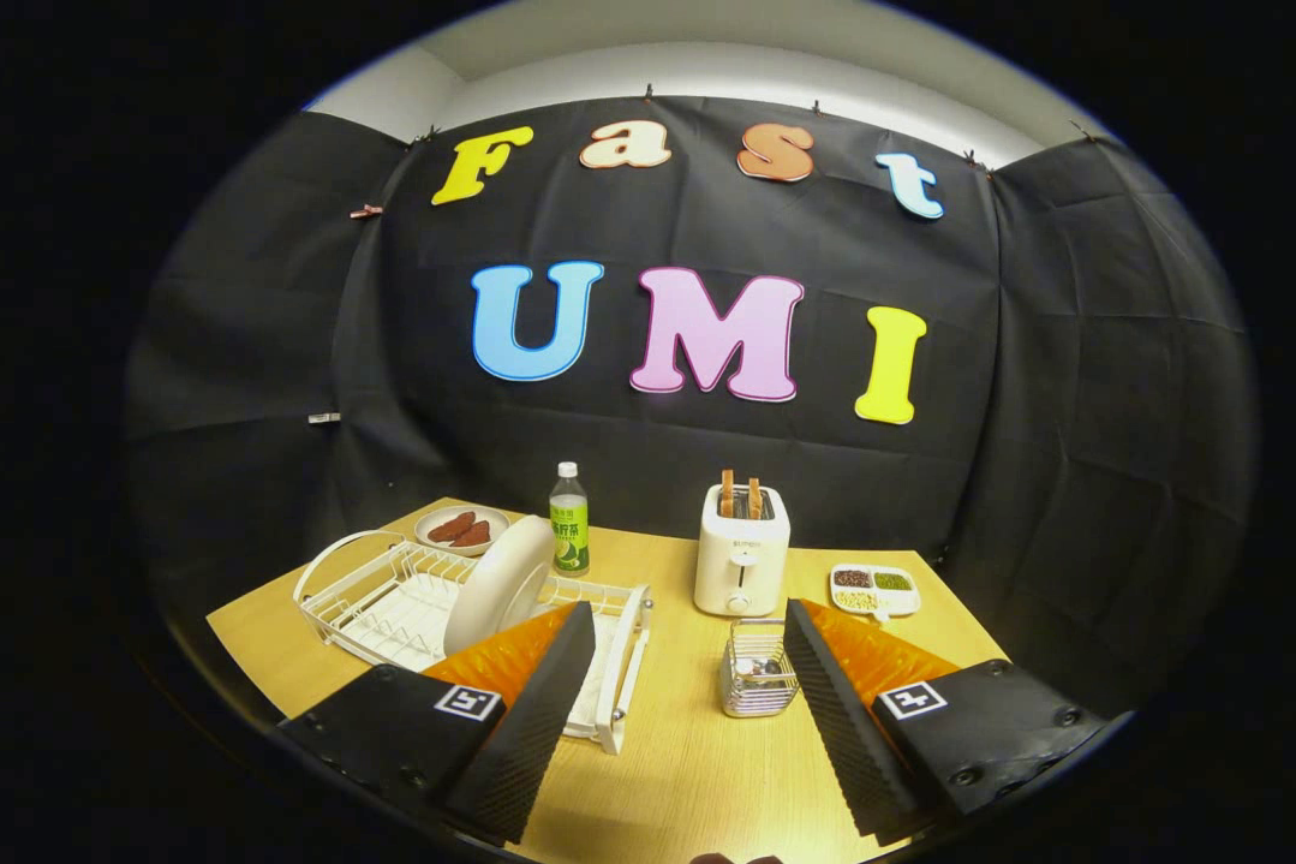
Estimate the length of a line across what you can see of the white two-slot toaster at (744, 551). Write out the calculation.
True size ≈ 11.4 cm
Edge pixels: (699, 547), (786, 555)
Apparent size = √((786 - 699)² + (555 - 547)²) = 87 px
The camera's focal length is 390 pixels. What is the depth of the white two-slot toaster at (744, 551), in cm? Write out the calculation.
Distance from the camera = focal length × true size / apparent size = 390 × 11.4 / 87 = 51.1 cm
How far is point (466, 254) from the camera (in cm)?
73.9
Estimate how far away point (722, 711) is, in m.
0.33
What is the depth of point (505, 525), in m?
0.71
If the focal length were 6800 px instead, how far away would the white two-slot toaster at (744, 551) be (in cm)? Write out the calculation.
Distance from the camera = focal length × true size / apparent size = 6800 × 11.4 / 87 = 891.0 cm
